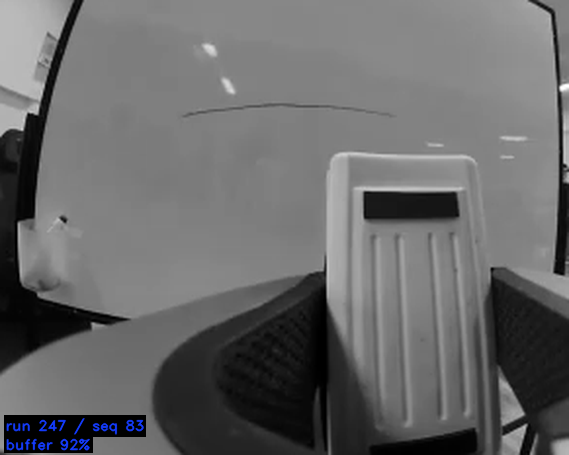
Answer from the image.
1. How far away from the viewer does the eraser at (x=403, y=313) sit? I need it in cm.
8.3 centimeters
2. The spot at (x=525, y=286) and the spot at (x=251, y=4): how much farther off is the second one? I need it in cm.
42.5 centimeters
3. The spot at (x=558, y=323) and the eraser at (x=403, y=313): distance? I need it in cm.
4.2 centimeters
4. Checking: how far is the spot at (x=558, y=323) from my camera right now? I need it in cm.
4.9 centimeters
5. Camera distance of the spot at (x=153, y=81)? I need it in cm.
50.8 centimeters
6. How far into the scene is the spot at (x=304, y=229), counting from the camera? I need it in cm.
57.2 centimeters
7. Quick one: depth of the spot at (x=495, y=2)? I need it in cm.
50.1 centimeters
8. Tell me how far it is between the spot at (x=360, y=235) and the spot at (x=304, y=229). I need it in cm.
48.4 centimeters
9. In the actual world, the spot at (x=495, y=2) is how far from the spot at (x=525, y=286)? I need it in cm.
90.5 centimeters
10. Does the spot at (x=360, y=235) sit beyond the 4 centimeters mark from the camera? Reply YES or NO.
YES
